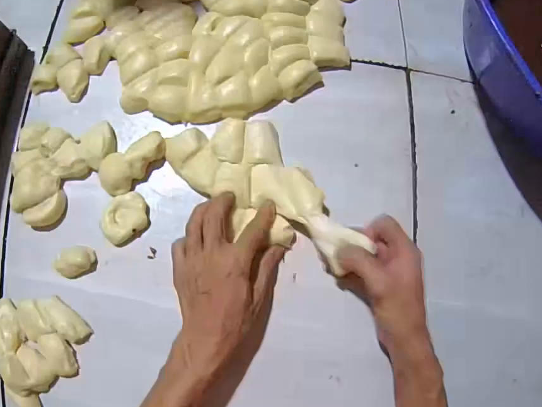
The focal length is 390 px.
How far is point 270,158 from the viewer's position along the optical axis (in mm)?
420

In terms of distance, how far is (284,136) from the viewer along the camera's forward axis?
439mm

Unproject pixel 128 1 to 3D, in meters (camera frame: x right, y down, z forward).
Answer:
(-0.189, -0.293, 0.466)

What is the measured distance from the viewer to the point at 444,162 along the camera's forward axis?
43.3 cm

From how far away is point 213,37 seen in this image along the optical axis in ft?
1.443

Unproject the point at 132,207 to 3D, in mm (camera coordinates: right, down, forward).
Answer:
(-151, 1, 408)

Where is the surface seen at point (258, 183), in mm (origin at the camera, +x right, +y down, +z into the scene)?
(-13, -21, 413)

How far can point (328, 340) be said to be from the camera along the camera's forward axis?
38.6 centimetres

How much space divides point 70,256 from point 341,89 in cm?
36.9

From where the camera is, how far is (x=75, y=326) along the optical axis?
1.237ft

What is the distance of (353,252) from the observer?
34.9 centimetres

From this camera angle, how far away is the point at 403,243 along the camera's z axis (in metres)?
0.347

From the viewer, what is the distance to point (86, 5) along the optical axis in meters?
0.463
